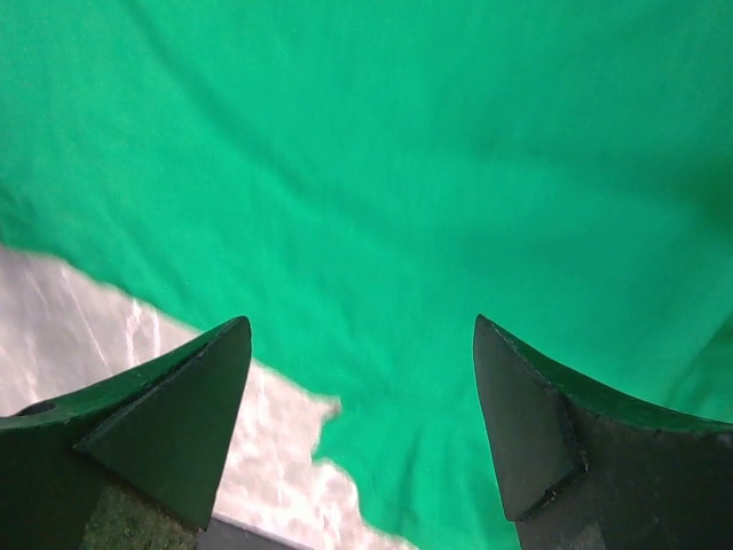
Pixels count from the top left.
the green cloth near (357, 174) fingertip range	4.5 inches
